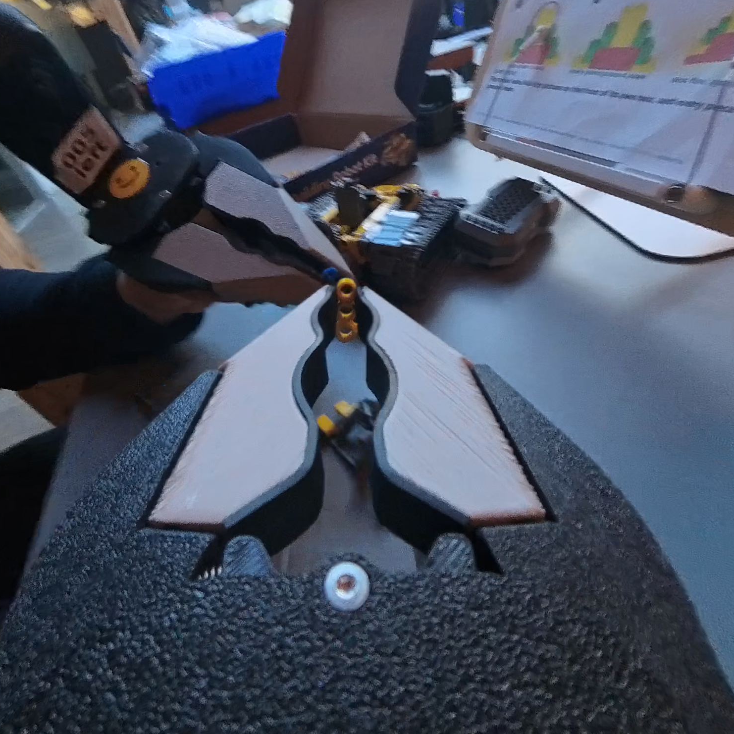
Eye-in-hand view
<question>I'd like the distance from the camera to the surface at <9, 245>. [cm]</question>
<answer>86.2 cm or so.</answer>
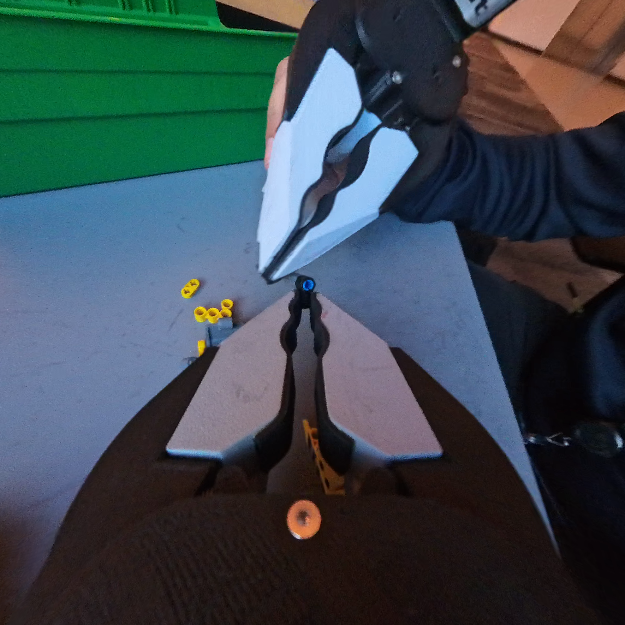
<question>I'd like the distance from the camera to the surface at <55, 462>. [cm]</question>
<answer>13.1 cm or so.</answer>
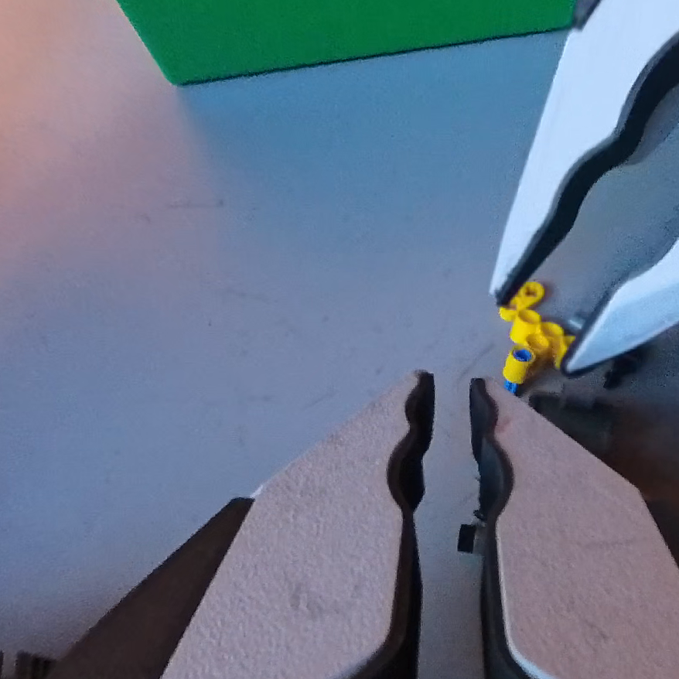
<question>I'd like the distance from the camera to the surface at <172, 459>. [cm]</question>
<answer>19.2 cm or so.</answer>
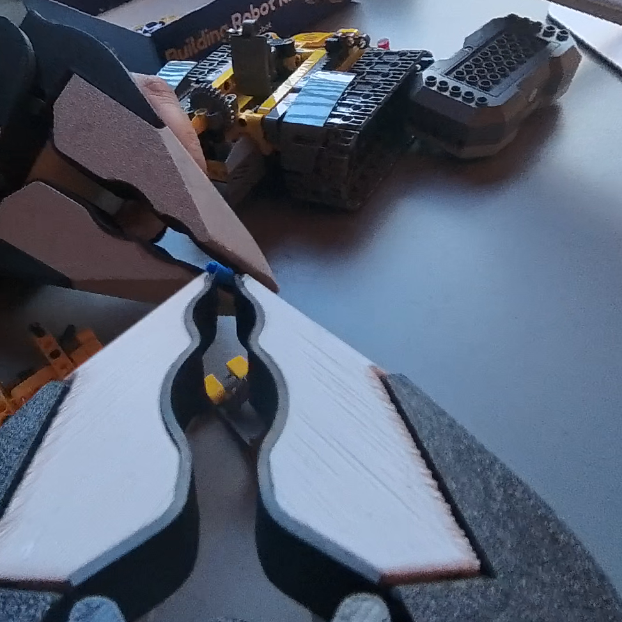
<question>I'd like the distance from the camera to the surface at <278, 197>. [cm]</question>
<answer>33.2 cm or so.</answer>
